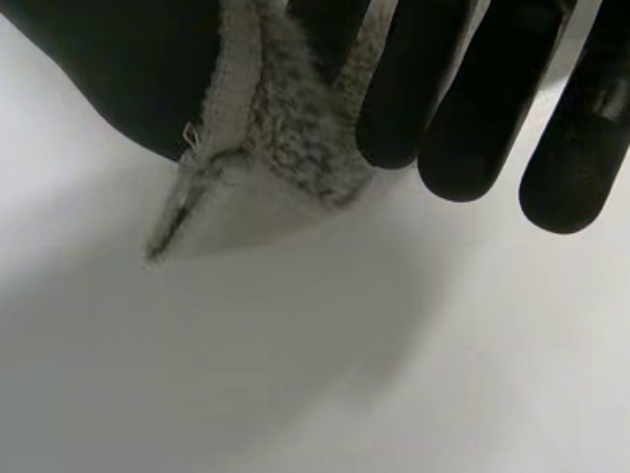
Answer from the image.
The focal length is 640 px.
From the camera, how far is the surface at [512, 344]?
Approximately 30.3 cm.
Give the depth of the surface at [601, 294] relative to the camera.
Approximately 33.0 cm.
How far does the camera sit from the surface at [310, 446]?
Approximately 26.4 cm.
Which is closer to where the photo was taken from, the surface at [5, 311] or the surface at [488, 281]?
The surface at [5, 311].
